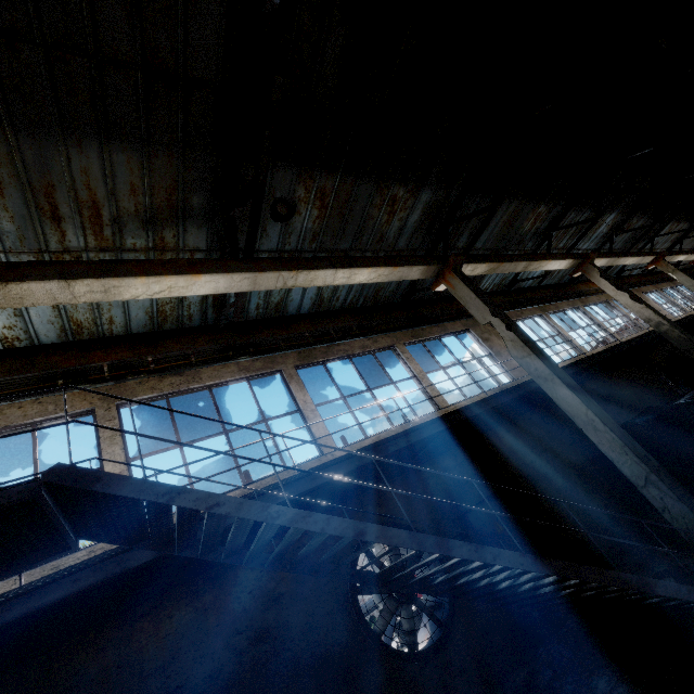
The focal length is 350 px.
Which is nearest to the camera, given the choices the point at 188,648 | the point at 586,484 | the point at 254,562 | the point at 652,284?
the point at 254,562

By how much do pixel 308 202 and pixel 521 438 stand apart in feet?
29.8

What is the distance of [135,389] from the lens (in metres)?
7.52

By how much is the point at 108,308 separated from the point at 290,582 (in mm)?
6752

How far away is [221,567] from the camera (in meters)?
5.93

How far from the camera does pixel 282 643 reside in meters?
5.53

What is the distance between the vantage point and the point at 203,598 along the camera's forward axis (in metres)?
5.58

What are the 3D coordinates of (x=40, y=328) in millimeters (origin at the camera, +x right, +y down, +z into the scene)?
(-6387, -396, 7234)

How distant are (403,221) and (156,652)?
34.9 ft

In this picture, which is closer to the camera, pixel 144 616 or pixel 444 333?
pixel 144 616

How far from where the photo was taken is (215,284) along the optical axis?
6.44 metres

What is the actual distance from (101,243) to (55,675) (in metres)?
6.67

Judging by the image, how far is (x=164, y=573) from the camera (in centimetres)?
513

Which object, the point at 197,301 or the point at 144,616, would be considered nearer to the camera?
the point at 144,616

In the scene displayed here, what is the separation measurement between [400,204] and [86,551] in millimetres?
10086

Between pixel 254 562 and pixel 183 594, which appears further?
pixel 183 594

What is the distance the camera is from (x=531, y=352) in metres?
8.17

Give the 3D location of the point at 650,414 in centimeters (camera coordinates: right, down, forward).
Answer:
(893, 200, 1022)

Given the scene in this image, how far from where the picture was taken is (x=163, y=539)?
10.1 feet

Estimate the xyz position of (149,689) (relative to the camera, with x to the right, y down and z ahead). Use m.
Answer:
(-2.71, 4.68, 4.75)

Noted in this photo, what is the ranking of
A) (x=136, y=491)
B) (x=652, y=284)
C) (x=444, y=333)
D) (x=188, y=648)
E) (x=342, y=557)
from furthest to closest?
1. (x=652, y=284)
2. (x=444, y=333)
3. (x=342, y=557)
4. (x=188, y=648)
5. (x=136, y=491)

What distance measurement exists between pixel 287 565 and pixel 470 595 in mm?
2084

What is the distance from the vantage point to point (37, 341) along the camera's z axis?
740 centimetres
